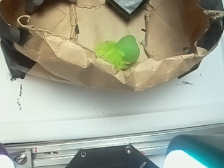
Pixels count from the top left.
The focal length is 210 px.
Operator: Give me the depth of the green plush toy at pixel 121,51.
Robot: ~10.6 inches.
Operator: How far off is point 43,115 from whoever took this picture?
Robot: ~10.8 inches.
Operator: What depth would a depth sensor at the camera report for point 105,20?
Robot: ~11.8 inches.
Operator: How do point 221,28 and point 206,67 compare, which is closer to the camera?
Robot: Point 221,28.
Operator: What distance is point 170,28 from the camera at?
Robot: ~12.1 inches.
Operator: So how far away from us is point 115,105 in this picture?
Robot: ~11.3 inches.
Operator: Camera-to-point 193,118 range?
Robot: ~11.8 inches.
